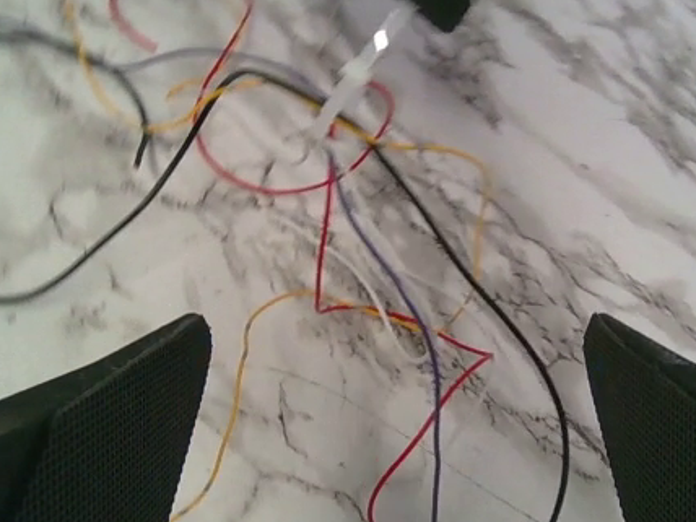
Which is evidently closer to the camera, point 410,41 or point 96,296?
point 96,296

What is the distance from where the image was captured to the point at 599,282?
327mm

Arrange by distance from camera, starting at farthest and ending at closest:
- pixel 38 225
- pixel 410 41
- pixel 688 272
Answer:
pixel 410 41 > pixel 688 272 > pixel 38 225

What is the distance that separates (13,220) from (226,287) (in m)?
0.090

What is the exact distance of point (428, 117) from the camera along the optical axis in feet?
1.163

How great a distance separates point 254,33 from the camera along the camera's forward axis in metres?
0.355

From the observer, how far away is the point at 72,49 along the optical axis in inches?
12.71

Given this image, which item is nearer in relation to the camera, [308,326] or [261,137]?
[308,326]

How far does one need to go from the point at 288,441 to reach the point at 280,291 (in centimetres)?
6.5

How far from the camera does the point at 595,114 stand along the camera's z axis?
388 mm

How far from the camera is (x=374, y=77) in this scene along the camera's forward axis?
35.9 centimetres

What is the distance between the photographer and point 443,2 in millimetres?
175

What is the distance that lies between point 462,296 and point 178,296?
130 millimetres

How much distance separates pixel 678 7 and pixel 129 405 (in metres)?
0.511

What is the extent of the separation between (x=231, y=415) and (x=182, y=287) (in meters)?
0.059

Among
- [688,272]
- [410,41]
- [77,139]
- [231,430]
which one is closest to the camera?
[231,430]

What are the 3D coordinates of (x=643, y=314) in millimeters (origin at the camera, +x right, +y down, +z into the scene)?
(156, 28, 324)

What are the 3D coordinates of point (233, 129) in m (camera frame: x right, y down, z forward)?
(-0.056, -0.065, 0.321)

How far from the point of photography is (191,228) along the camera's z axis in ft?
0.956

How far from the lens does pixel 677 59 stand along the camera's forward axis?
0.436 metres

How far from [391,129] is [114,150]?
138 millimetres

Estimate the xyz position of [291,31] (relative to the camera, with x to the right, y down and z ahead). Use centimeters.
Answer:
(-3.1, -12.9, 36.2)

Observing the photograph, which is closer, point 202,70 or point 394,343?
point 394,343
